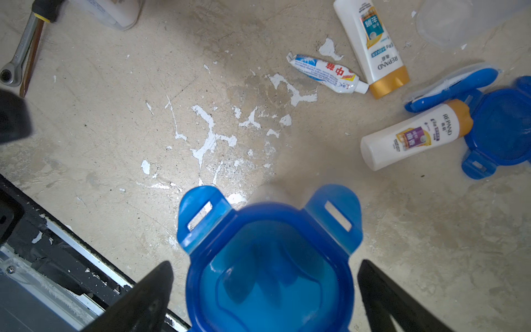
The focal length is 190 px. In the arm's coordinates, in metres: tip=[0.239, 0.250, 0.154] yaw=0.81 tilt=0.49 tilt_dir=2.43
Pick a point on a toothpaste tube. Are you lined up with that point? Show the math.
Toothpaste tube: at (332, 75)
Spot straight below the gripper: (265, 271)
Gap right in the picture ~ 0.075 m
Gap up in the picture ~ 0.153 m
Picture right, in the arm's axes = (cos(yaw), sin(yaw)) = (cos(0.81), sin(0.81)) = (0.689, 0.724)
Picture up, in the arm's axes = (-sin(yaw), cos(yaw)) = (-0.724, 0.689)
Move = gap right * picture right + gap up * picture up = 0.075 * (0.689, 0.724) + 0.153 * (-0.724, 0.689) = (-0.059, 0.160) m
Target = tip + move = (0.239, 0.250) + (-0.059, 0.160) = (0.180, 0.410) m
Distance to move = sqrt((-0.059)**2 + 0.160**2) = 0.171 m
Lined up (within 0.02 m)? 0.171 >= 0.02, so no
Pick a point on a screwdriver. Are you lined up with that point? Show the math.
Screwdriver: at (48, 13)
Spot straight below the gripper: (265, 271)
Gap right in the picture ~ -0.278 m
Gap up in the picture ~ 0.231 m
Picture right, in the arm's axes = (cos(yaw), sin(yaw)) = (cos(0.81), sin(0.81)) = (0.689, 0.724)
Picture up, in the arm's axes = (-sin(yaw), cos(yaw)) = (-0.724, 0.689)
Move = gap right * picture right + gap up * picture up = -0.278 * (0.689, 0.724) + 0.231 * (-0.724, 0.689) = (-0.359, -0.042) m
Target = tip + move = (0.239, 0.250) + (-0.359, -0.042) = (-0.120, 0.208) m
Distance to move = sqrt((-0.359)**2 + (-0.042)**2) = 0.361 m
Lined up (within 0.02 m)? 0.361 >= 0.02, so no
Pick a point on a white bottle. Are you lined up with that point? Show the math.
White bottle: at (445, 122)
Spot straight below the gripper: (265, 271)
Gap right in the picture ~ 0.197 m
Gap up in the picture ~ 0.099 m
Picture right, in the arm's axes = (cos(yaw), sin(yaw)) = (cos(0.81), sin(0.81)) = (0.689, 0.724)
Picture up, in the arm's axes = (-sin(yaw), cos(yaw)) = (-0.724, 0.689)
Move = gap right * picture right + gap up * picture up = 0.197 * (0.689, 0.724) + 0.099 * (-0.724, 0.689) = (0.064, 0.211) m
Target = tip + move = (0.239, 0.250) + (0.064, 0.211) = (0.303, 0.461) m
Distance to move = sqrt(0.064**2 + 0.211**2) = 0.220 m
Lined up (within 0.02 m)? 0.220 >= 0.02, so no
